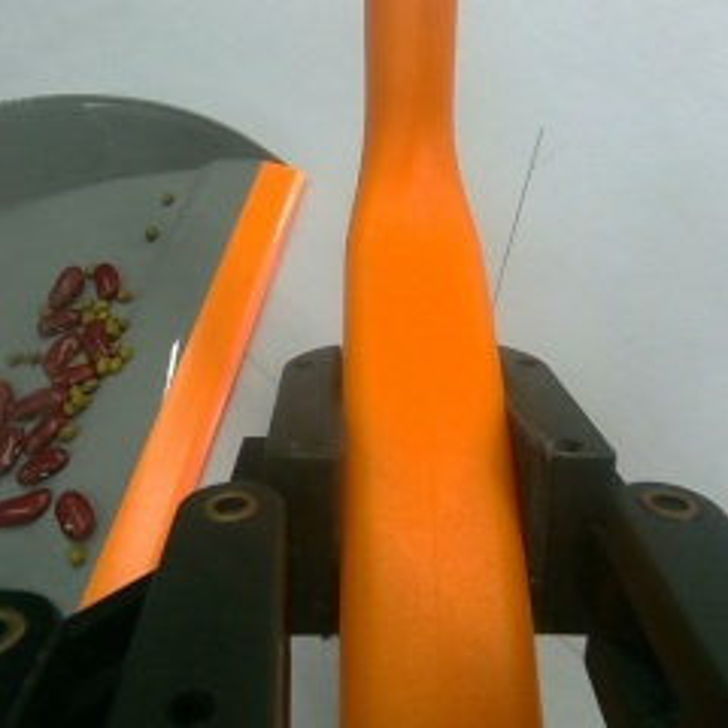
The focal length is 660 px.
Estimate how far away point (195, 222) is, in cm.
25.2
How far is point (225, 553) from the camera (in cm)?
6.3
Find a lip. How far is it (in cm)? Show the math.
Pixel: (204, 377)
Edges: (172, 380), (226, 402)
Apparent span = √((226 − 172)² + (402 − 380)²) = 58 px
Actual span ≈ 1.9 cm
Distance from the camera = focal length × actual span ÷ apparent span = 660 × 1.9 ÷ 58 = 21.6 cm
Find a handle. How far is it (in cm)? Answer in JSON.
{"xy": [423, 377], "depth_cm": 9.0}
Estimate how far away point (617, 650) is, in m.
0.071
